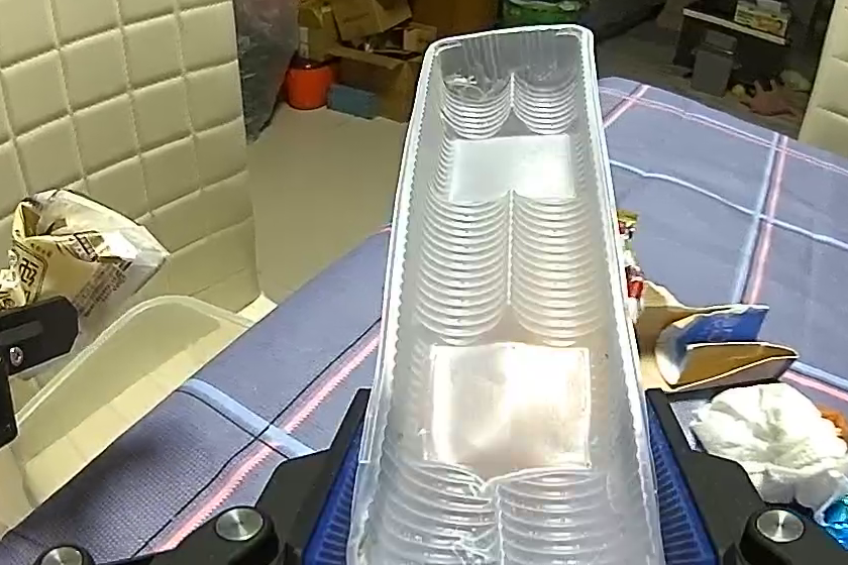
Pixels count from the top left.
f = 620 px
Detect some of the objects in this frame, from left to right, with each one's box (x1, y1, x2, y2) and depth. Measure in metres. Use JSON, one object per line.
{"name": "orange bucket", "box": [285, 64, 336, 110], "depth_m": 2.332}
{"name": "open brown cardboard box", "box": [327, 43, 421, 122], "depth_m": 2.294}
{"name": "open brown cardboard box", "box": [634, 281, 798, 392], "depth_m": 0.283}

